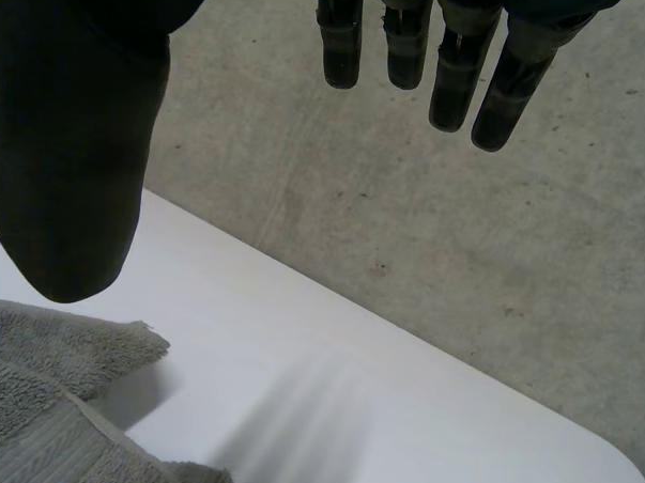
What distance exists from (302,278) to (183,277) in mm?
216

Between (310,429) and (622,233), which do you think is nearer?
(310,429)

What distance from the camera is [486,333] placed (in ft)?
2.134

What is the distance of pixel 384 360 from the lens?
0.556 metres

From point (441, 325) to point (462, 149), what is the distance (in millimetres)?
275

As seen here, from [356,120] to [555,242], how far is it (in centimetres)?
34.4

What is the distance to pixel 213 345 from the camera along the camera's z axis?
0.440 meters

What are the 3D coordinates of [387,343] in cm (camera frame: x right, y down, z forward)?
(9.4, 14.8, 61.1)

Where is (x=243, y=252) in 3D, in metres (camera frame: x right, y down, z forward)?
(-0.131, 0.018, 0.699)

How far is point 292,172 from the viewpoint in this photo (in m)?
0.700

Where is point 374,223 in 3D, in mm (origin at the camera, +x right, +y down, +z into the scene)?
(84, -28, 673)

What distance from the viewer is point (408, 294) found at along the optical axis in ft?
2.219

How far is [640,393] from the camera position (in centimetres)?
60.0

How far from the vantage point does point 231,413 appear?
14.43 inches

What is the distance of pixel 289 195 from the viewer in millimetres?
708

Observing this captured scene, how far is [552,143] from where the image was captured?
581mm

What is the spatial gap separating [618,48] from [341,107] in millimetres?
377

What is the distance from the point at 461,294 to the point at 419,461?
31.1 cm

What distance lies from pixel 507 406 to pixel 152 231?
22.43 inches

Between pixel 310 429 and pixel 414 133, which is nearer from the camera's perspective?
pixel 310 429

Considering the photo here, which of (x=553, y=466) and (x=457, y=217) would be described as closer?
(x=553, y=466)
